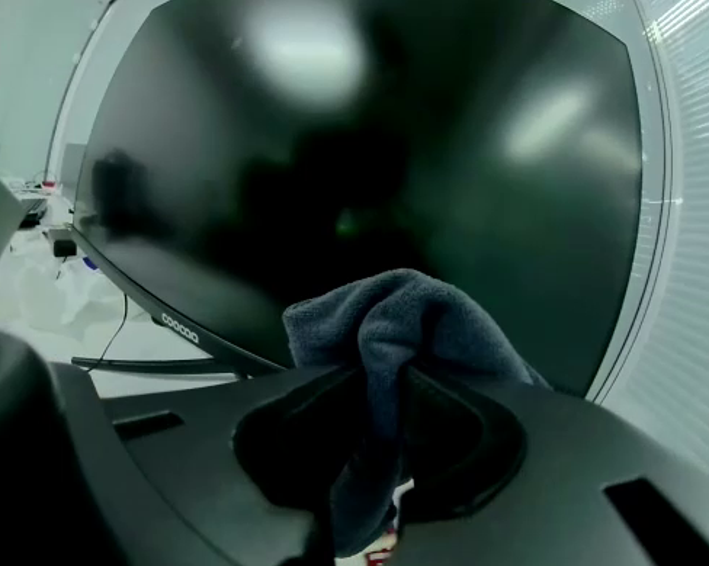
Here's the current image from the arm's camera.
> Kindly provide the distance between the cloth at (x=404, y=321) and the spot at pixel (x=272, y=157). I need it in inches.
4.5
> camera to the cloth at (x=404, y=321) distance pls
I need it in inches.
3.5
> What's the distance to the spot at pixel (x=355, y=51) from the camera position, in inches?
3.5
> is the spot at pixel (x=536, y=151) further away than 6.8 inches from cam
No
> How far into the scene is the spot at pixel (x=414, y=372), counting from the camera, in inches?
3.3
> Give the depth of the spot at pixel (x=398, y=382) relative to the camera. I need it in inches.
3.7
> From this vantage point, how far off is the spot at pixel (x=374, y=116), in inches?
3.8
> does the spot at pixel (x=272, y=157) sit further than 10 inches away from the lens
No
